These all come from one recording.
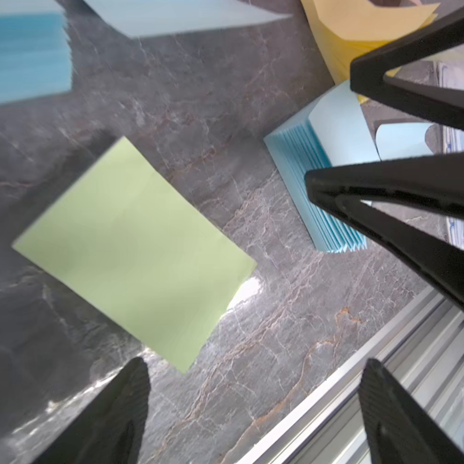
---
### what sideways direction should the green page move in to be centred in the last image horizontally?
right

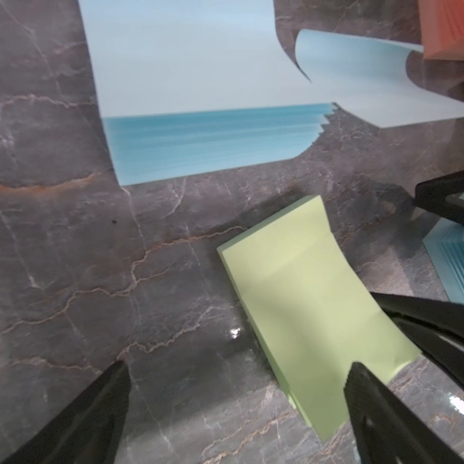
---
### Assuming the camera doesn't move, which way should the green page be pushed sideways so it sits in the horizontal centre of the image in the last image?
left

